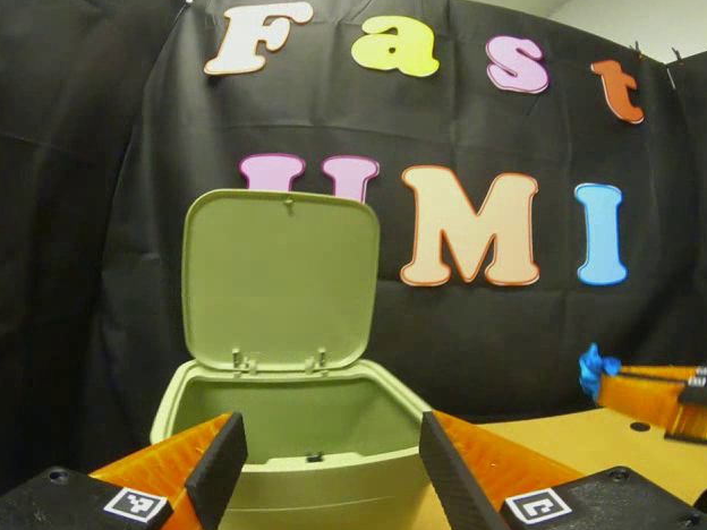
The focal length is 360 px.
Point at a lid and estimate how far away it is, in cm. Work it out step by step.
Position in the image: (282, 247)
Opposite edges: (183, 277), (374, 286)
Span in pixels = √((374 - 183)² + (286 - 277)²) = 191 px
True span ≈ 17.8 cm
Distance = focal length × true span / span in pixels = 360 × 17.8 / 191 = 33.5 cm
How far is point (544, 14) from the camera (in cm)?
120.7
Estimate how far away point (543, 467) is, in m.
0.08
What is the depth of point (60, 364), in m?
0.55
